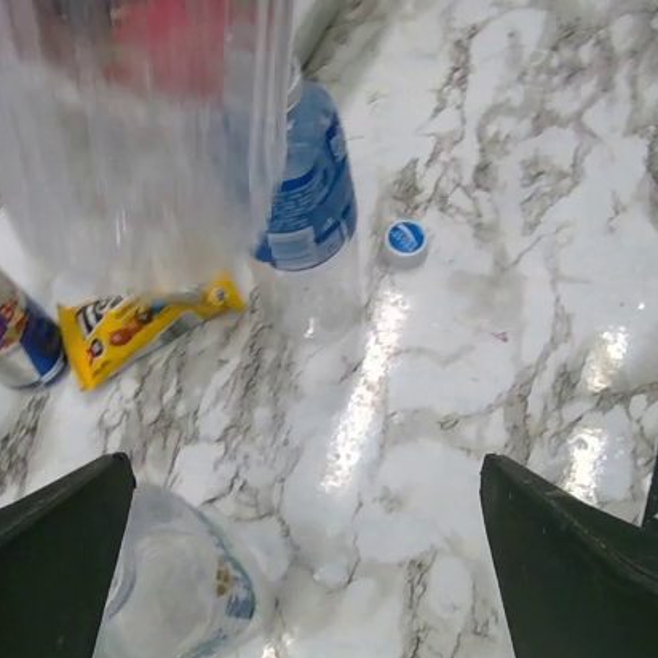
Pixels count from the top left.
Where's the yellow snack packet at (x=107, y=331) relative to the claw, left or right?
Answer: left
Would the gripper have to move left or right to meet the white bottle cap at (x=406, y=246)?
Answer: right
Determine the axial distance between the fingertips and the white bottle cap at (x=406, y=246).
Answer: 10.3 inches
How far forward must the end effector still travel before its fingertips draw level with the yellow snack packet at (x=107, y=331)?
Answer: 7.9 inches
